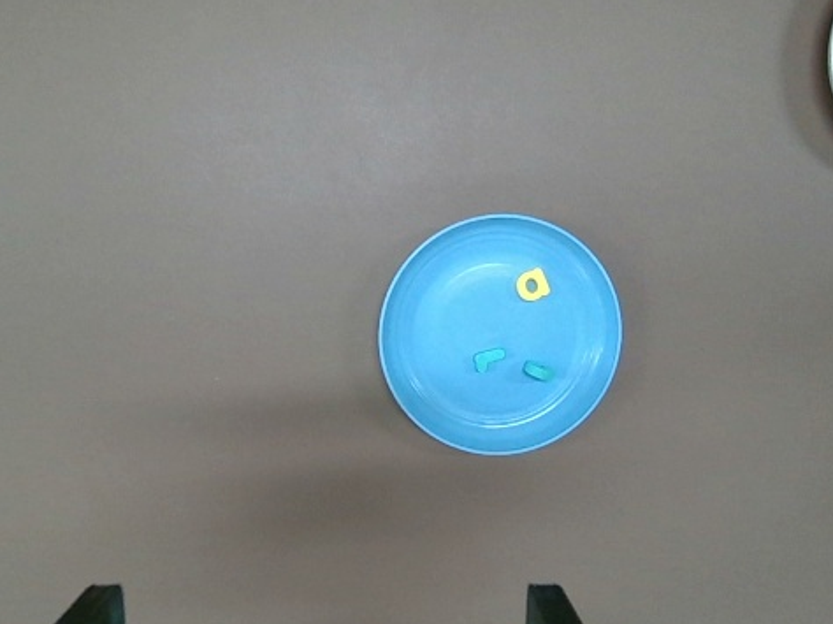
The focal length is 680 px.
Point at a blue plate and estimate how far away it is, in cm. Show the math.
Position in the image: (457, 308)
Opposite edges: (378, 334), (621, 334)
Size in the image = 621 - 378 = 243 px
Physical size ≈ 19.8 cm
Depth = focal length · physical size / size in the image = 680 · 19.8 / 243 = 55.4 cm
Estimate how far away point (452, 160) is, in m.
0.556
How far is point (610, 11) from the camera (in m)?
0.537
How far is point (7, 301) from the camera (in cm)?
57.4
